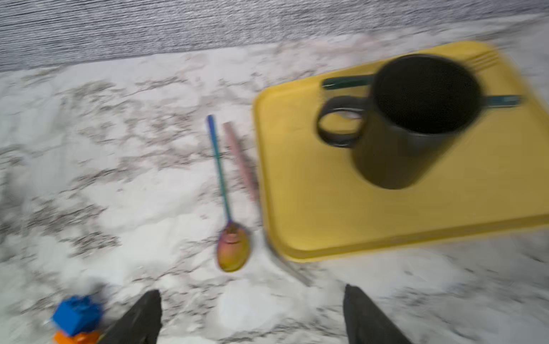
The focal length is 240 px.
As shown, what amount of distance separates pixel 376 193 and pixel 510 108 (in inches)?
7.26

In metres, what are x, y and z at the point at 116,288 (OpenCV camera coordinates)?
(-0.184, 0.126, 0.261)

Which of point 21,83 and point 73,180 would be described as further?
point 21,83

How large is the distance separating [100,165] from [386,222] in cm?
39.2

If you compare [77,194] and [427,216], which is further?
[77,194]

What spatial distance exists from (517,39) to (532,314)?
1.049ft

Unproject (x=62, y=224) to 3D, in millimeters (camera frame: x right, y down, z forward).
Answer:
(-294, 67, 302)

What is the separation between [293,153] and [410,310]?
0.186 metres

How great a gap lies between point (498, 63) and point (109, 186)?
0.534 m

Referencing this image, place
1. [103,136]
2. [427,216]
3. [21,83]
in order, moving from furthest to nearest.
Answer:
1. [21,83]
2. [103,136]
3. [427,216]

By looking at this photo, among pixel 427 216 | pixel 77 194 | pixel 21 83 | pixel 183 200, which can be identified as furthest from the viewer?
pixel 21 83

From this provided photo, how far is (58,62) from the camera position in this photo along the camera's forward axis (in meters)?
0.486

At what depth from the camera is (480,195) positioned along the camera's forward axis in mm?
265

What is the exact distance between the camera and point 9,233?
0.998 feet

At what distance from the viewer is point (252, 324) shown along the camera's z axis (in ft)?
0.771

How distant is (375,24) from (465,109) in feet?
0.796

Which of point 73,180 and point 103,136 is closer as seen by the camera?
point 73,180

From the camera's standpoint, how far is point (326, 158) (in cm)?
30.0

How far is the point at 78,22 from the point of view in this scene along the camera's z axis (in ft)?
1.355

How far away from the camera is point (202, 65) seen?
0.404 meters

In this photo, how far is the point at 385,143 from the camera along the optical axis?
0.718 ft

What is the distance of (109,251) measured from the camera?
0.918 ft

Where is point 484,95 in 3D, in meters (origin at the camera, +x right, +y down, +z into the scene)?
(0.159, -0.055, 0.200)
